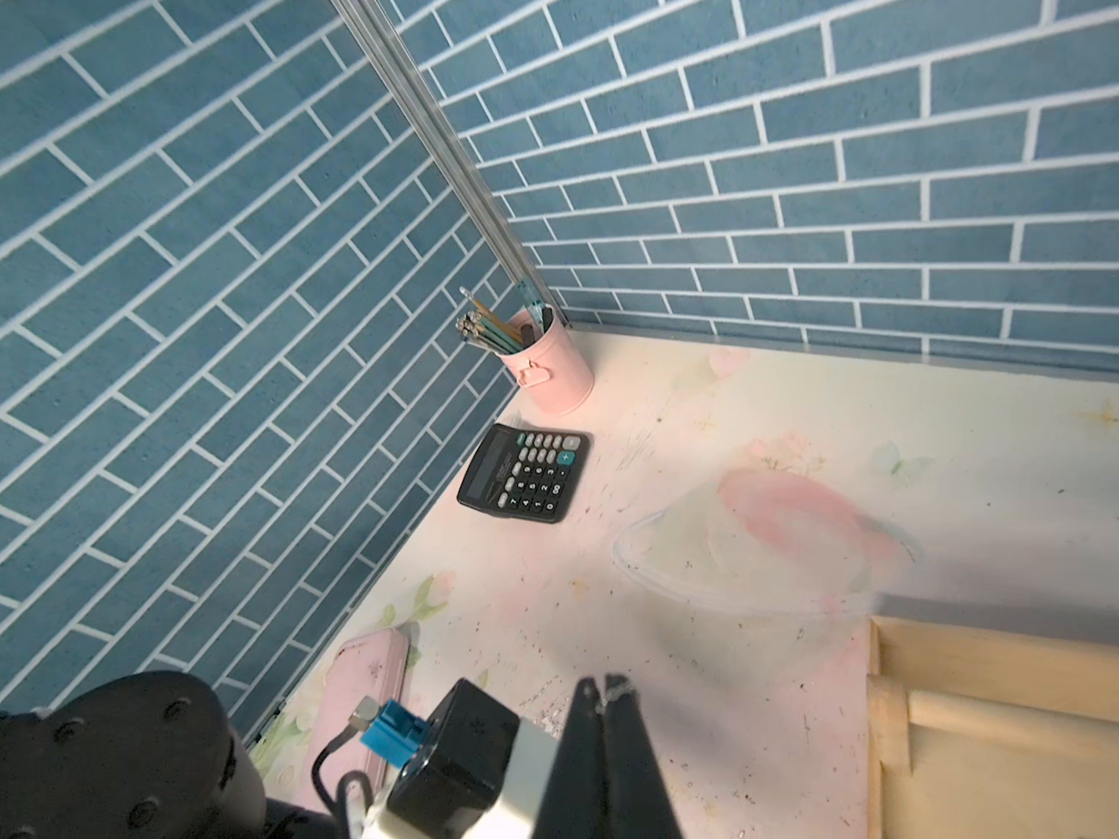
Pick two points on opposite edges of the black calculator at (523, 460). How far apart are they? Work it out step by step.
Real size ≈ 11.5 cm
Edge pixels: (516, 517), (528, 430)
Apparent size = √((528 − 516)² + (517 − 430)²) = 88 px
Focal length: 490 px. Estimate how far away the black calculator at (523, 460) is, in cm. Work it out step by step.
Distance = focal length × real size / apparent size = 490 × 11.5 / 88 = 64.0 cm
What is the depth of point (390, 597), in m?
0.631
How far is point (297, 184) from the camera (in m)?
0.570
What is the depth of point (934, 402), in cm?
46.7
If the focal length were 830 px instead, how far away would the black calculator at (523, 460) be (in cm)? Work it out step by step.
Distance = focal length × real size / apparent size = 830 × 11.5 / 88 = 108.5 cm
